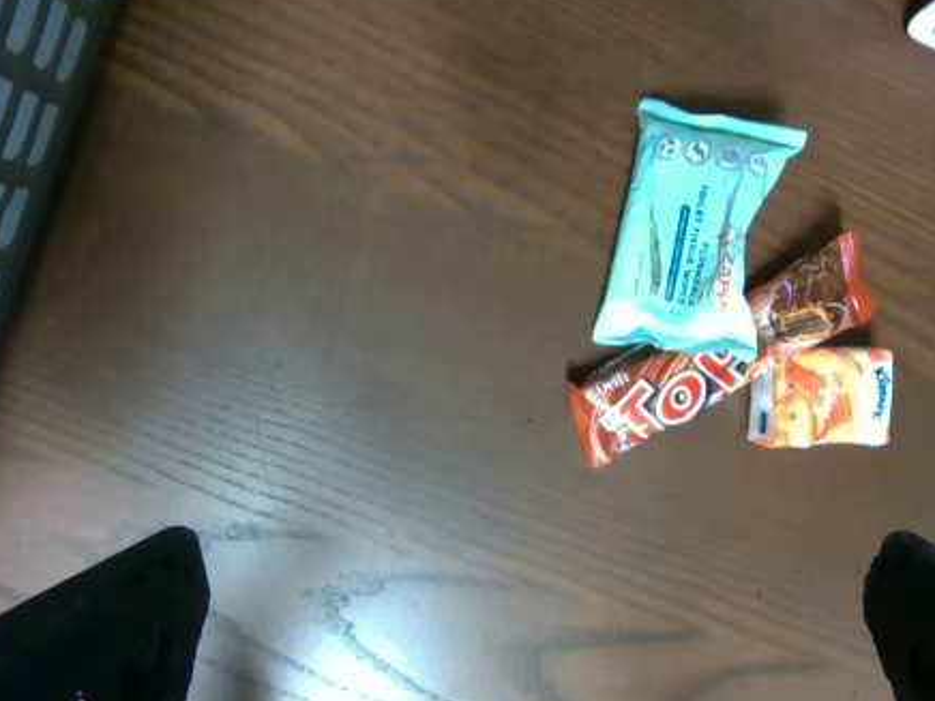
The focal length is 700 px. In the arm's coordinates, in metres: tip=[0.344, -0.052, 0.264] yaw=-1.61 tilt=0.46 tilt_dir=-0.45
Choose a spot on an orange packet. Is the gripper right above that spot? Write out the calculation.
Orange packet: at (820, 389)
Where the gripper would land: (426, 367)
Gap right in the image ≈ 0.207 m
Gap up in the image ≈ -0.009 m
Image right, in the arm's axes = (cos(yaw), sin(yaw)) = (cos(-1.61), sin(-1.61)) = (-0.039, -0.999)
Image up, in the arm's axes = (-sin(yaw), cos(yaw)) = (0.999, -0.039)
Move = gap right × image right + gap up × image up = 0.207 × (-0.039, -0.999) + (-0.009) × (0.999, -0.039) = (-0.017, -0.206) m
Goal = tip + move = (0.344, -0.052) + (-0.017, -0.206) = (0.327, -0.258) m
Length of the move = √((-0.017)² + (-0.206)²) = 0.207 m
Lined up (within 0.02 m)? 0.207 ≥ 0.02, so no
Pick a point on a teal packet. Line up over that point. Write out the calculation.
Teal packet: at (710, 157)
Where the gripper would land: (426, 367)
Gap right in the image ≈ 0.137 m
Gap up in the image ≈ 0.108 m
Image right, in the arm's axes = (cos(yaw), sin(yaw)) = (cos(-1.61), sin(-1.61)) = (-0.039, -0.999)
Image up, in the arm's axes = (-sin(yaw), cos(yaw)) = (0.999, -0.039)
Move = gap right × image right + gap up × image up = 0.137 × (-0.039, -0.999) + 0.108 × (0.999, -0.039) = (0.103, -0.141) m
Goal = tip + move = (0.344, -0.052) + (0.103, -0.141) = (0.447, -0.193) m
Length of the move = √(0.103² + (-0.141)²) = 0.175 m
Lined up before the move (within 0.02 m)? 0.175 ≥ 0.02, so no
